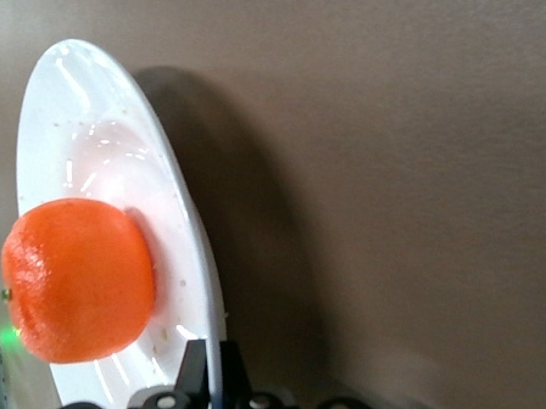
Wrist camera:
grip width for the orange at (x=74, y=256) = 5.8 centimetres
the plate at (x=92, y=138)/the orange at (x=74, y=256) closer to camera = the orange
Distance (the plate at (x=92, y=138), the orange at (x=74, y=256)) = 6.6 centimetres
